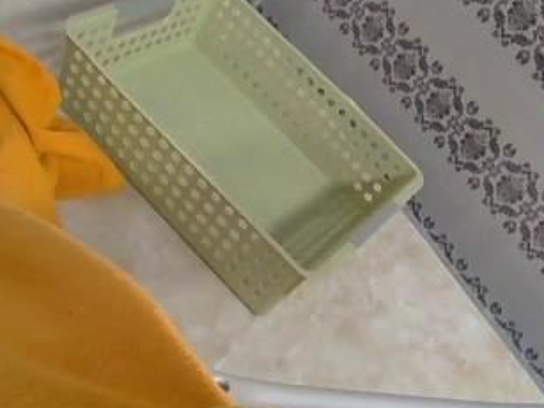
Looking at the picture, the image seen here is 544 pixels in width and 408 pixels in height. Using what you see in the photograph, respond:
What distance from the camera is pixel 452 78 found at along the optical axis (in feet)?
2.460

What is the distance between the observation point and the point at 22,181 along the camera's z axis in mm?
492

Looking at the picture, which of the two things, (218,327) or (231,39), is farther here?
(231,39)

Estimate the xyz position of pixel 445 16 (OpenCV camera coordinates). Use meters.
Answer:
(0.182, -0.197, 0.738)

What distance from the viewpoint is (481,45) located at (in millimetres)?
719

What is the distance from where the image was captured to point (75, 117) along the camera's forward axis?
60.2 centimetres

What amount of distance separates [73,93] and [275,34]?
0.219 meters

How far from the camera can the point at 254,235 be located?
0.527 meters

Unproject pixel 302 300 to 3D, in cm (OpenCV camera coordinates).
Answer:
(2.6, 8.4, 61.1)

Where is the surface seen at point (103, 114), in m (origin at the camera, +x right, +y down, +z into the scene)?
(-0.140, -0.074, 0.572)

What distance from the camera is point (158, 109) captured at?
66.6cm

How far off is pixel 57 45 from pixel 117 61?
6.1 centimetres

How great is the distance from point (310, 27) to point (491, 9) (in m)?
0.241

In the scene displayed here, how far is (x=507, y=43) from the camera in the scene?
2.291 feet

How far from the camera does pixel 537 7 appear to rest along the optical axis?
2.191 feet

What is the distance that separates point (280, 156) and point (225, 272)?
175 mm

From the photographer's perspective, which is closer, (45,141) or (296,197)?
(45,141)

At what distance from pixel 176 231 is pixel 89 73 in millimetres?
148

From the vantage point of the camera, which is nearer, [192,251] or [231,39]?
[192,251]

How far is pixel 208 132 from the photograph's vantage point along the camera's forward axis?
0.680m

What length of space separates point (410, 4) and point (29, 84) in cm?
43.2

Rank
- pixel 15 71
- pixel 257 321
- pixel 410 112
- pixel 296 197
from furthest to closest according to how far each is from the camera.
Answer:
pixel 410 112 > pixel 296 197 > pixel 257 321 > pixel 15 71

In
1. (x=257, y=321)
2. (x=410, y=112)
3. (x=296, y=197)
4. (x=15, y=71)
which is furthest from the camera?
(x=410, y=112)
